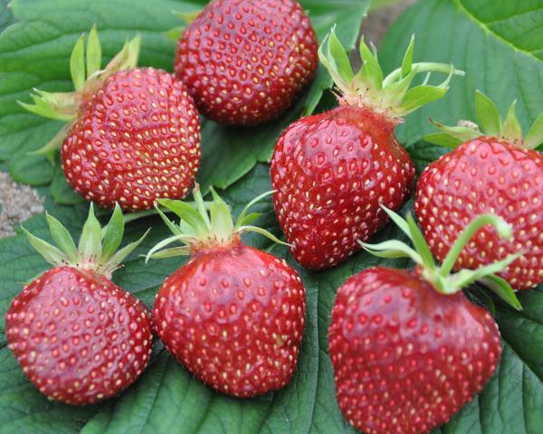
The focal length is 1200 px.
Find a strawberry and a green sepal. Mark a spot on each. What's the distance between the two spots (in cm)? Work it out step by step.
Strawberry: pixel (347, 158), depth ≈ 24.3 cm
Green sepal: pixel (447, 265), depth ≈ 21.8 cm
Offset across the image ≈ 2.7 cm
Depth offset = 24.3 - 21.8 = 2.5 cm
Total distance = √(offset across the image² + depth offset²) = √(2.7² + 2.5²) = 3.7 cm
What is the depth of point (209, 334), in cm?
23.2
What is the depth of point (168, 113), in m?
0.265
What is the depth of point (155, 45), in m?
0.302
